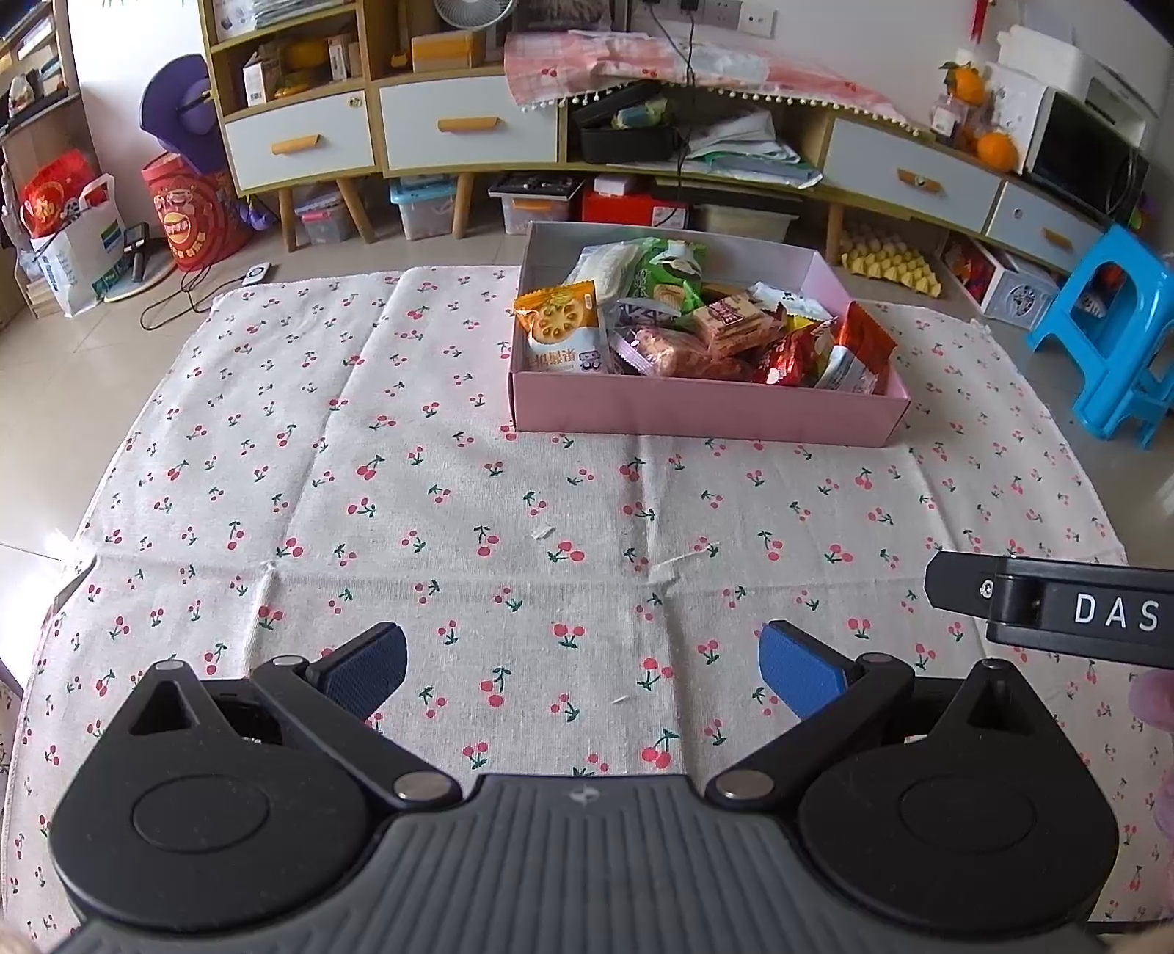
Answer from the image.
1. At what distance from the camera does the cherry-print cloth near (323, 472) appear? Use metres.
0.299 m.
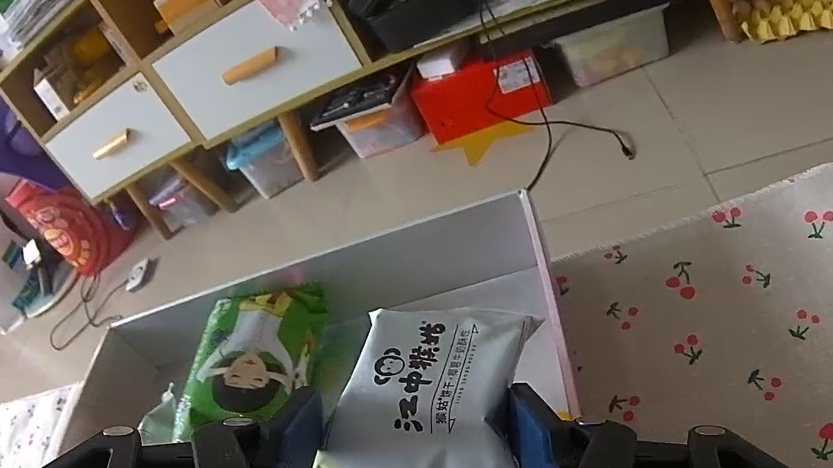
2. At what distance from the camera does the red box appear? Use metres.
0.915 m.
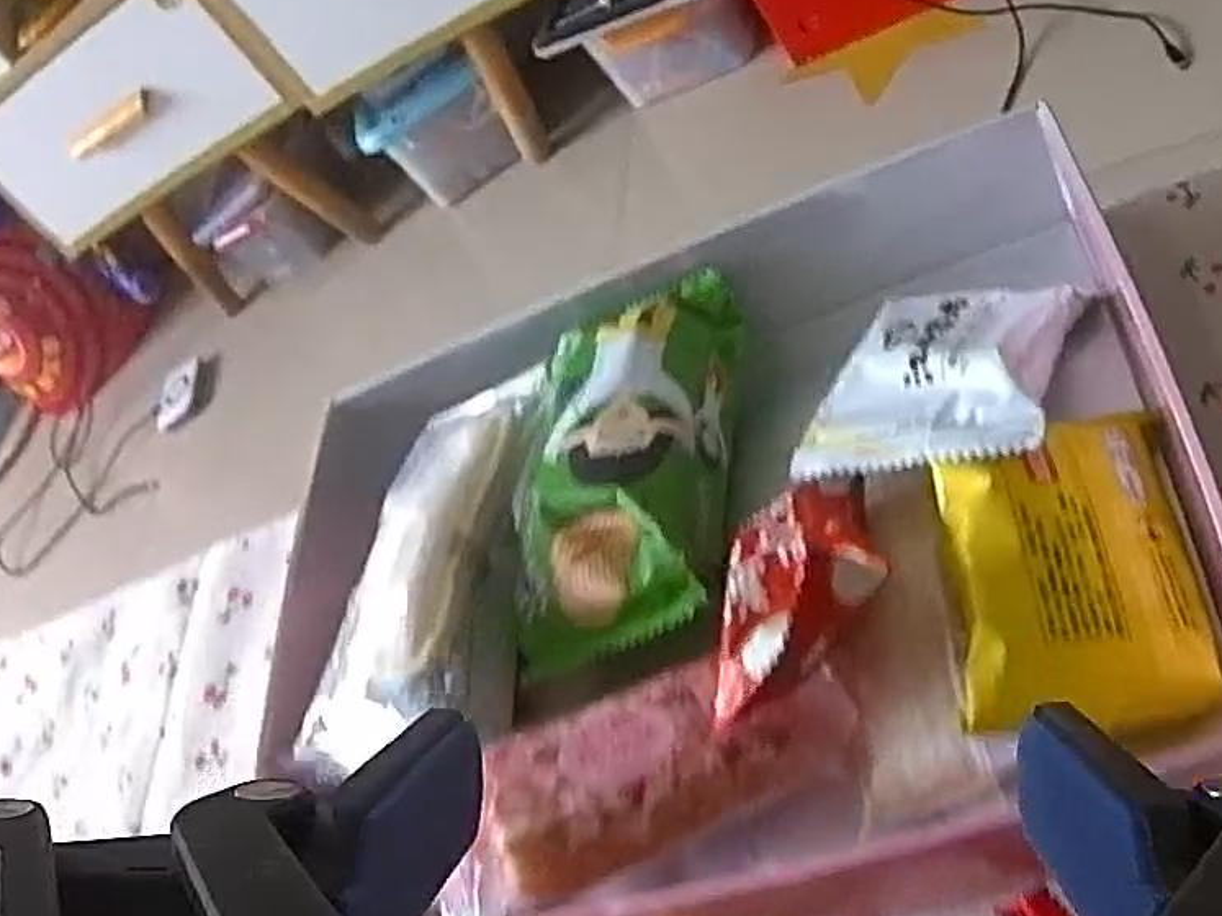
3. At what distance from the camera does the red packet near (807, 566) appear? Use metres.
0.262 m.
